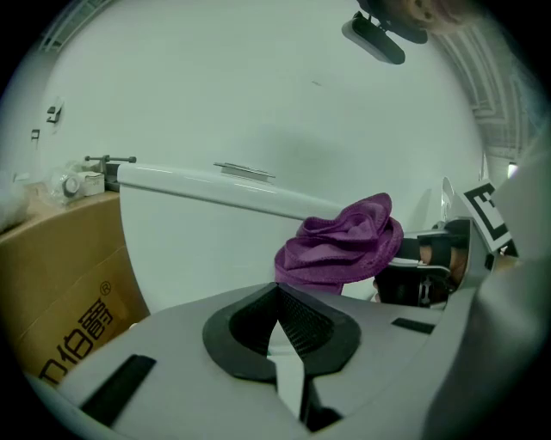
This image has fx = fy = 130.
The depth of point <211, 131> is 28 centimeters.
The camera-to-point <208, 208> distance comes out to 13 centimeters.
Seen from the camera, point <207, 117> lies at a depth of 27 centimeters.
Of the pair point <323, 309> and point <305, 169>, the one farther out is point <305, 169>.
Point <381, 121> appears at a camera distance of 31 centimeters.
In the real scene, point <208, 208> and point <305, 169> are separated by 29 centimeters, point to point.
